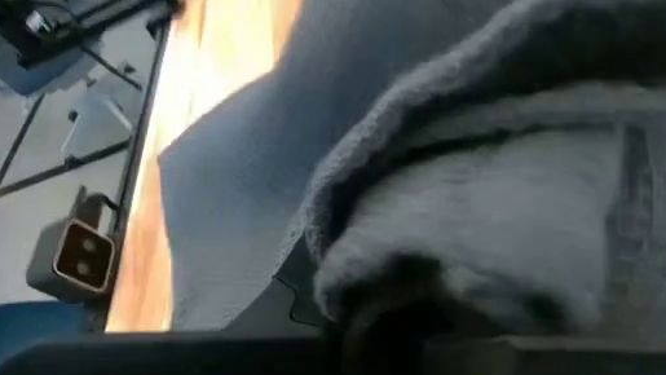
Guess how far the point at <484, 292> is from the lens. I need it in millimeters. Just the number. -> 68
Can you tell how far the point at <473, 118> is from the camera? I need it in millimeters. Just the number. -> 81
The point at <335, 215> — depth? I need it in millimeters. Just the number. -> 88
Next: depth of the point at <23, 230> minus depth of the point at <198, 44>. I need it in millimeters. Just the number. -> 1333
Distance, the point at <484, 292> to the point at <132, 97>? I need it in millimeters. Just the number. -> 2356
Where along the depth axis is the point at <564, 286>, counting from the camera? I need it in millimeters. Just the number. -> 69
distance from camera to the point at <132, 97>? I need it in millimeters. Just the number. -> 2106
